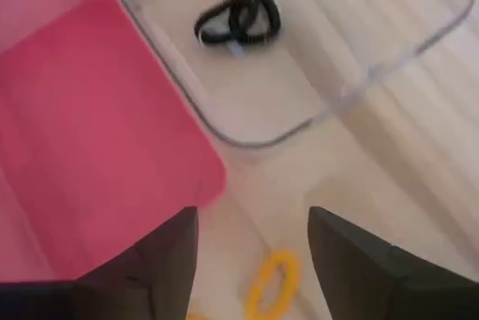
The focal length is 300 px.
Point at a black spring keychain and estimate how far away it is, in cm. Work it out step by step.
Location: (220, 38)
Edge pixels: (197, 21), (279, 21)
Span in pixels = 279 − 197 = 82 px
Actual span ≈ 7.5 cm
Depth = focal length × actual span ÷ span in pixels = 300 × 7.5 ÷ 82 = 27.4 cm
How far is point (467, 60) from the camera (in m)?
0.271
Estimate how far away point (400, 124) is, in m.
0.267
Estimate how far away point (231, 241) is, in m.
0.264
